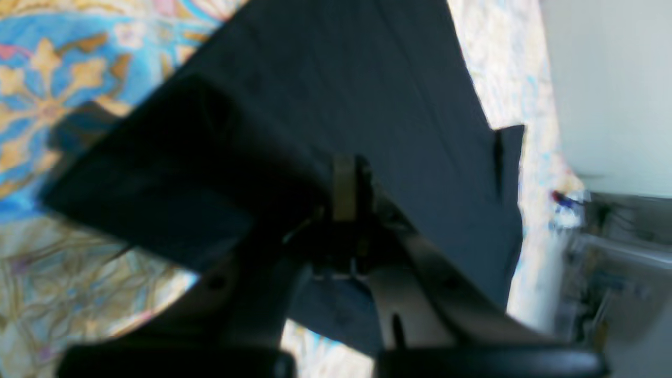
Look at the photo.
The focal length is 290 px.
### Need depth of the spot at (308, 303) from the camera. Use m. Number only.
0.242

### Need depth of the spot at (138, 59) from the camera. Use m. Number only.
0.149

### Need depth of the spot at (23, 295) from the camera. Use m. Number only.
0.127

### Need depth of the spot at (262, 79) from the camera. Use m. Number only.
0.196

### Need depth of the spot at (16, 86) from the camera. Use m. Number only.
0.120

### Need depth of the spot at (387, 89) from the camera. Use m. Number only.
0.291

